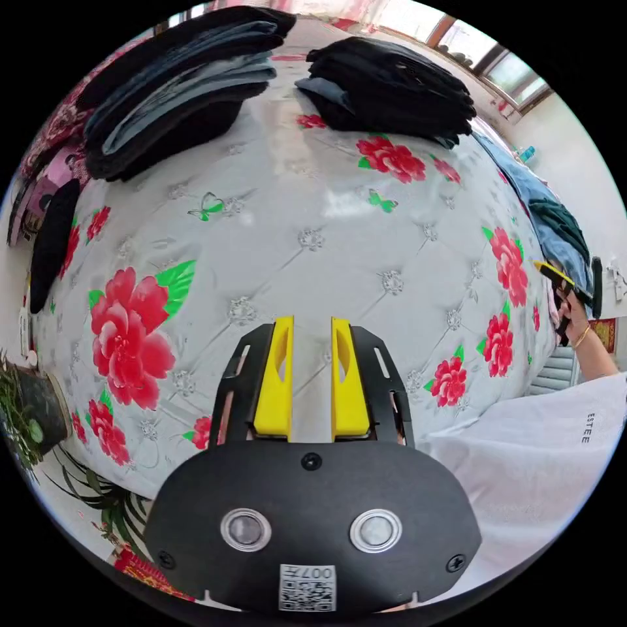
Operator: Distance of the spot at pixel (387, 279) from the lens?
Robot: 25.3 centimetres
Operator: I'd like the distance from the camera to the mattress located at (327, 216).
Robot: 24.9 centimetres
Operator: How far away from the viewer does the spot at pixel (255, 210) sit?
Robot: 23.6 centimetres
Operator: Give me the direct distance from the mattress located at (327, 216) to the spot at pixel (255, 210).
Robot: 10.7 centimetres
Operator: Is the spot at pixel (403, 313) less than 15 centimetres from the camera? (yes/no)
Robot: No
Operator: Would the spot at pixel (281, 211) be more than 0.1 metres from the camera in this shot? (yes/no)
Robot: Yes
